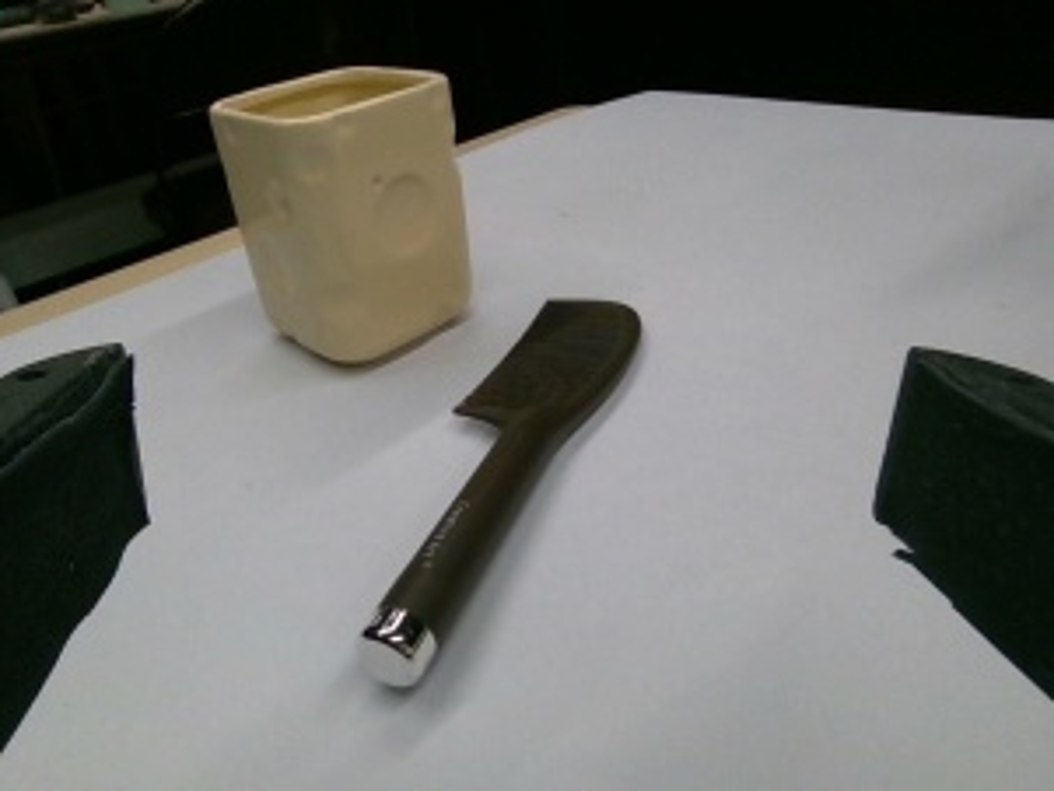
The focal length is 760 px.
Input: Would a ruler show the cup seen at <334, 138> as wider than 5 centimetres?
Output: Yes
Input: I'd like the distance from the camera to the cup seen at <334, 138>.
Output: Estimated at 27.8 centimetres.
